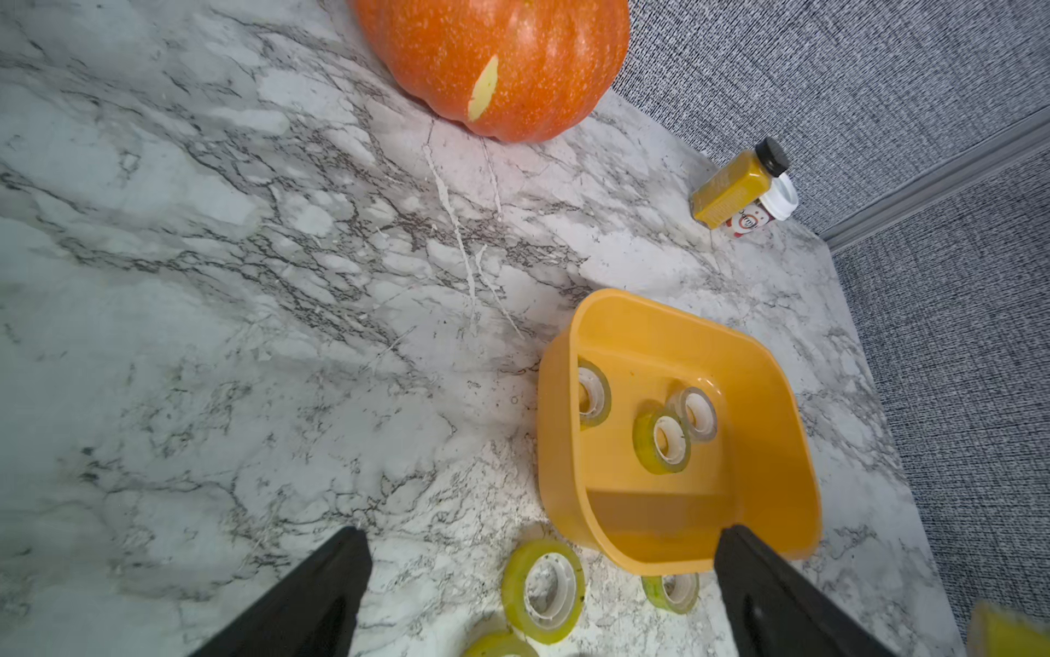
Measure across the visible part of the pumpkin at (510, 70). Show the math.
True size ≈ 17.0 cm
Edge pixels: (390, 70), (618, 70)
Size in pixels = 618 − 390 = 228 px
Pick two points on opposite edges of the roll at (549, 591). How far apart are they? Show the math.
True size ≈ 4.8 cm
Edge pixels: (502, 581), (583, 599)
Size in pixels = √((583 − 502)² + (599 − 581)²) = 83 px
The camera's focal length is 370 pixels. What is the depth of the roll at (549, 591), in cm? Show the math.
Depth = focal length × true size ÷ size in pixels = 370 × 4.8 ÷ 83 = 21.4 cm
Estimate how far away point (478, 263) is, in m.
0.276
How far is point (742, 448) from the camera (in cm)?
33.7
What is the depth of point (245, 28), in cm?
24.4
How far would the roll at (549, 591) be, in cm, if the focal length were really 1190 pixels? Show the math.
Depth = focal length × true size ÷ size in pixels = 1190 × 4.8 ÷ 83 = 68.8 cm
